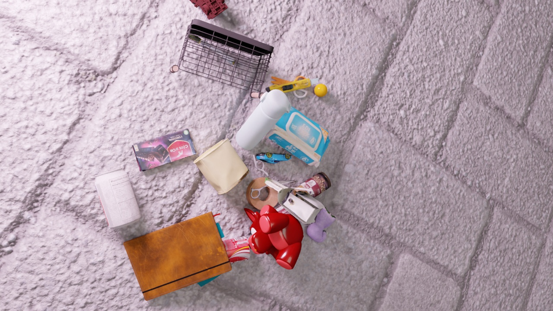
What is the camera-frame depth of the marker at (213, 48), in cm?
109.7
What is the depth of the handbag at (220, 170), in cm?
107.2
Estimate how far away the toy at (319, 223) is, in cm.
120.3
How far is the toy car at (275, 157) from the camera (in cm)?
114.2
